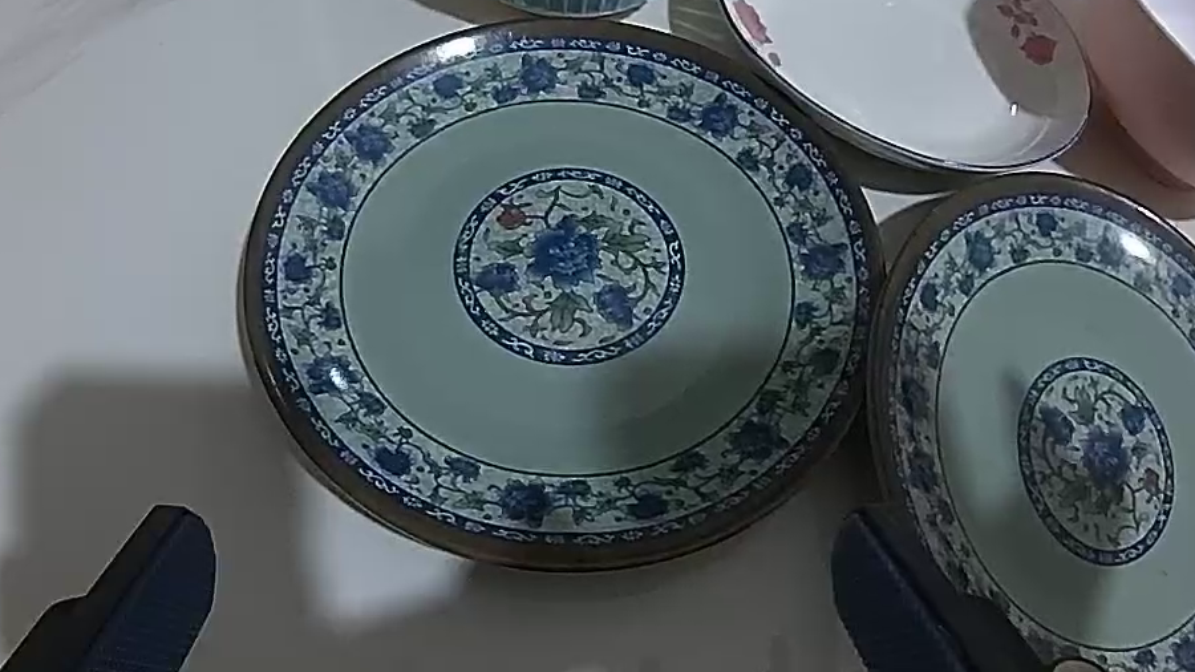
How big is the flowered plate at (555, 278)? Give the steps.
Actual size: about 19.2 cm
Edge pixels: (243, 278), (868, 310)
Size in pixels = sqrt((868 - 243)^2 + (310 - 278)^2) = 626 px
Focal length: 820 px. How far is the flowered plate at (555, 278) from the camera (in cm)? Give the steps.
Depth = focal length * actual size / size in pixels = 820 * 19.2 / 626 = 25.2 cm
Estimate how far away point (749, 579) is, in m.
0.212
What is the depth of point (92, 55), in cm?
32.7
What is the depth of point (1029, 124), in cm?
28.8
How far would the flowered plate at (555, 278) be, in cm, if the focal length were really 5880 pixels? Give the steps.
Depth = focal length * actual size / size in pixels = 5880 * 19.2 / 626 = 180.3 cm
